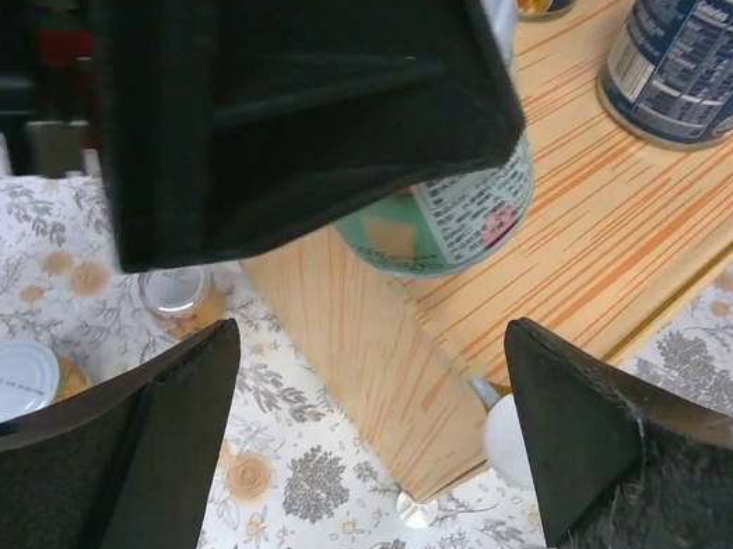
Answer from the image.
left or right from the fingertips to the can near 711,35: Right
the white cap near 11,382 side relative to gripper (left/right): Left
the can near 711,35 offset from the jaw tips along pointing direction: 0.15 m
